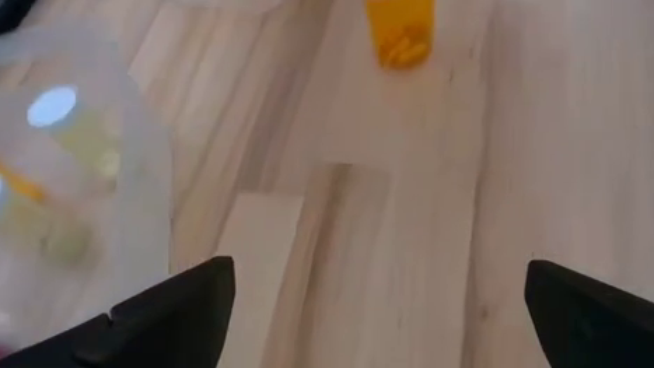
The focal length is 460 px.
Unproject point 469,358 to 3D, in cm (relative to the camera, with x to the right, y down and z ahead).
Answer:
(6.6, 8.1, 20.3)

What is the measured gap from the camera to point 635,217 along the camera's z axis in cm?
22.0

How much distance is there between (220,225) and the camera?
0.264 metres

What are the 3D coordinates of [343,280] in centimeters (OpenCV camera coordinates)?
(0.9, 5.0, 23.4)

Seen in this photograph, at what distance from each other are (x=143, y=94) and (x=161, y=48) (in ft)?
0.146

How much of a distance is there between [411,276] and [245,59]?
19.6 centimetres

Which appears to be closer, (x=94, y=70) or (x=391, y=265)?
(x=391, y=265)

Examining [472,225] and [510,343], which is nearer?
[510,343]

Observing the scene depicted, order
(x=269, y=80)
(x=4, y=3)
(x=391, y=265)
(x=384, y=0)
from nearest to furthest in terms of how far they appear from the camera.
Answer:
(x=391, y=265), (x=384, y=0), (x=269, y=80), (x=4, y=3)

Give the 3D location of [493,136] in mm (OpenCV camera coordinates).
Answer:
(97, -27, 259)

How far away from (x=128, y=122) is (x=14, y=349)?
154mm

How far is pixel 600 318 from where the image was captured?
7.7 cm

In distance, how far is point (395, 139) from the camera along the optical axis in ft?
0.890

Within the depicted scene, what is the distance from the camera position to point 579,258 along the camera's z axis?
0.708 ft

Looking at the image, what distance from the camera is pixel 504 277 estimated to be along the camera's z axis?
21.8 cm

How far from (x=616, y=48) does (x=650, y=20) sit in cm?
3.3

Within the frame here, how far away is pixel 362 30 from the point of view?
32.2 cm

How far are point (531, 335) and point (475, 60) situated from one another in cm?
17.2

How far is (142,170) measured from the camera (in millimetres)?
294

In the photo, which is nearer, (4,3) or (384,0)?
(384,0)

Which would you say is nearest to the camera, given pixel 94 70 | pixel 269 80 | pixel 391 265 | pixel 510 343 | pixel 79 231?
pixel 510 343

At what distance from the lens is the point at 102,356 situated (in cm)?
6.1

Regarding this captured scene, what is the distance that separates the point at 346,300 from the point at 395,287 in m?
0.026
